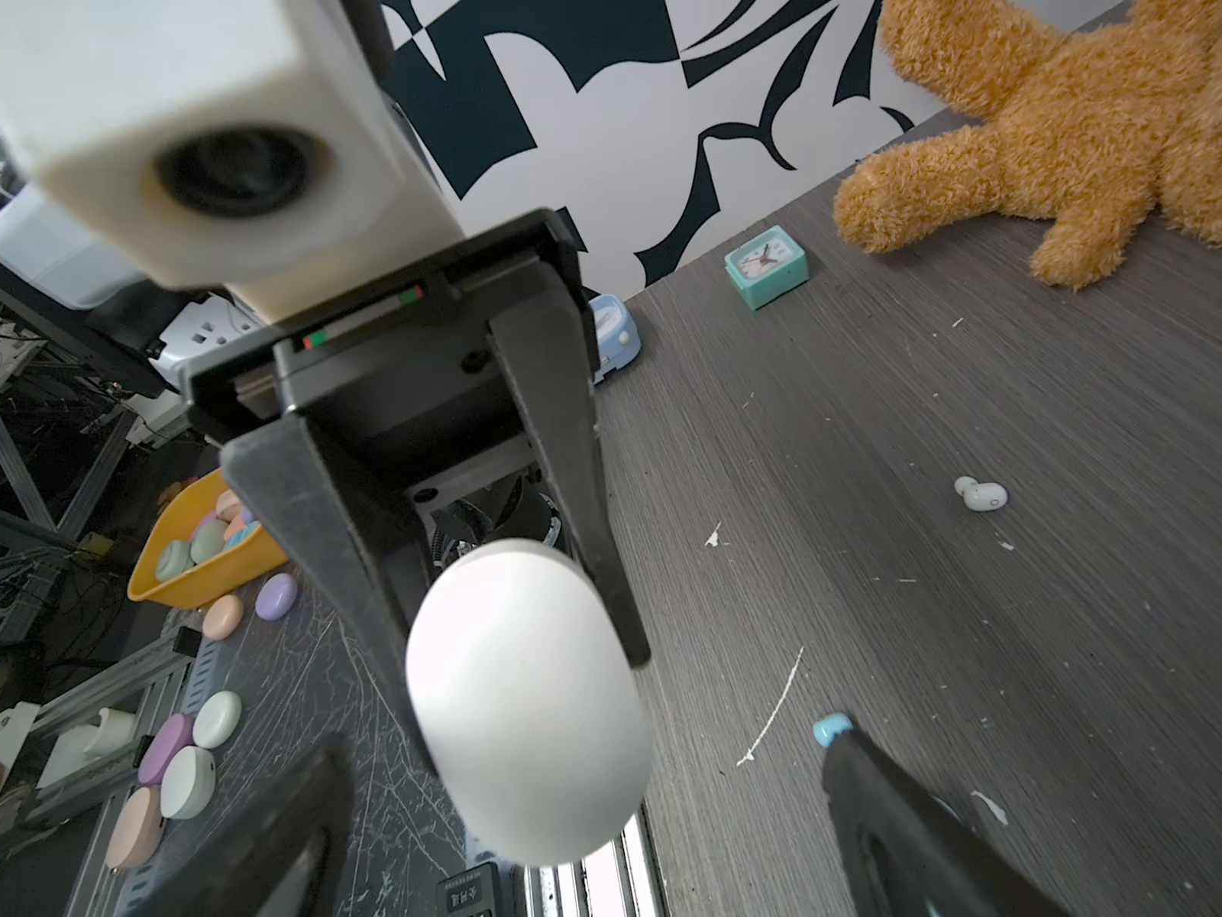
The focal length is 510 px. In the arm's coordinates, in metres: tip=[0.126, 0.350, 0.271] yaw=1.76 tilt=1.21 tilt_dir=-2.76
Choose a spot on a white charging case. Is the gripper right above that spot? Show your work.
White charging case: at (528, 715)
Going straight down, the gripper lands at: (590, 756)
Gap right in the image ≈ -0.006 m
Gap up in the image ≈ 0.004 m
Image right, in the arm's axes = (cos(yaw), sin(yaw)) = (cos(1.76), sin(1.76)) = (-0.188, 0.982)
Image up, in the arm's axes = (-sin(yaw), cos(yaw)) = (-0.982, -0.188)
Move = gap right * image right + gap up * image up = -0.006 * (-0.188, 0.982) + 0.004 * (-0.982, -0.188) = (-0.003, -0.007) m
New position = tip + move = (0.126, 0.350) + (-0.003, -0.007) = (0.123, 0.343) m
Length of the move = sqrt((-0.003)^2 + (-0.007)^2) = 0.008 m
Lined up (within 0.02 m)? 0.008 < 0.02, so yes
